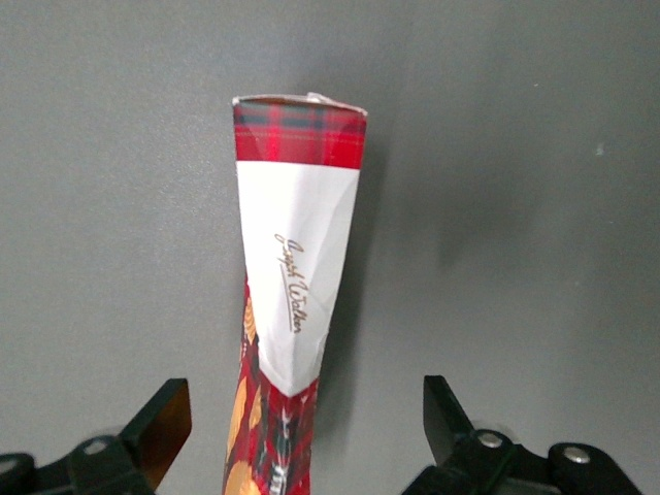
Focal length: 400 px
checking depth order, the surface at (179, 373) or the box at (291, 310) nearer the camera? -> I'd say the box at (291, 310).
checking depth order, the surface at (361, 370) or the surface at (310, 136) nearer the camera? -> I'd say the surface at (310, 136).
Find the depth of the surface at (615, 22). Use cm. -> I'd estimate 22.1 cm.
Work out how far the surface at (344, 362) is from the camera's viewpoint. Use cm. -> That's 25.8 cm.
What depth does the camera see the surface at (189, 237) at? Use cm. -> 22.7 cm from the camera.
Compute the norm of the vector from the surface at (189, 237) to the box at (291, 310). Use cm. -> Straight line: 11.9 cm.
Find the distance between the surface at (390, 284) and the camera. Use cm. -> Roughly 24.8 cm from the viewpoint.
